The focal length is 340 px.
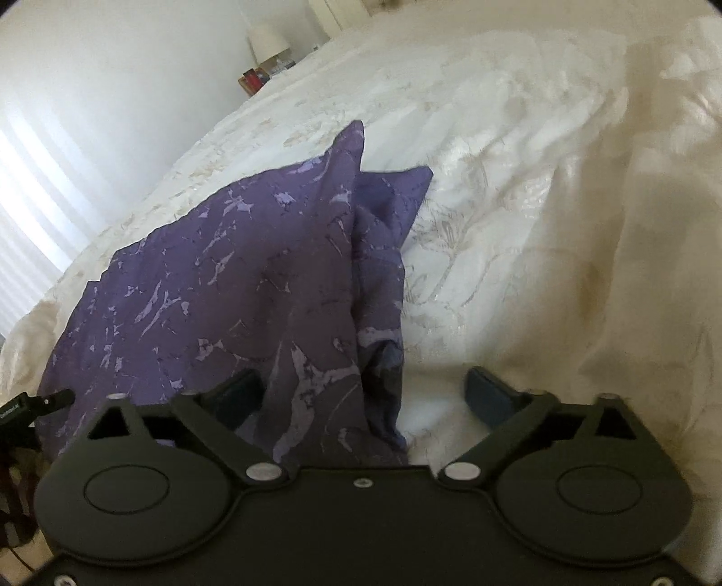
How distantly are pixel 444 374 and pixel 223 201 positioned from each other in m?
0.219

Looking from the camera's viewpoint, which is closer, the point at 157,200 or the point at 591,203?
the point at 591,203

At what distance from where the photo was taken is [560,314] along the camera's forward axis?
0.120m

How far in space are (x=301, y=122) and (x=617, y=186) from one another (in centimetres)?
47.0

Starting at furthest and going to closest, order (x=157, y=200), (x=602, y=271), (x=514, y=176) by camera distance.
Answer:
1. (x=157, y=200)
2. (x=514, y=176)
3. (x=602, y=271)

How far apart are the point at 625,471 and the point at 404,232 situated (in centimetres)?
15.8

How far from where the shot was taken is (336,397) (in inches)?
4.06

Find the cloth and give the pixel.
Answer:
[235, 288]

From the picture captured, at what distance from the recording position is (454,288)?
0.153 meters

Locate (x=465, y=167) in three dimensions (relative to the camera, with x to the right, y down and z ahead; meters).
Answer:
(0.065, -0.090, 0.211)

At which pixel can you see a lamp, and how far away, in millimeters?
(268,38), 1272 millimeters

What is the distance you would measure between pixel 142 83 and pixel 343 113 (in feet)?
4.845

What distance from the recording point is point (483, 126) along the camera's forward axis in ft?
0.787

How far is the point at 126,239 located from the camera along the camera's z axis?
1.631 feet

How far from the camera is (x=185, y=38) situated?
3.719ft

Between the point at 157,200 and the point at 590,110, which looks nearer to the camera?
the point at 590,110

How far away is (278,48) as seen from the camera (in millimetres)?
1314

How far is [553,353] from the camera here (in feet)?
0.378

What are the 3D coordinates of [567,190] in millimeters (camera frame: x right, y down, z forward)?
(110, -60, 156)
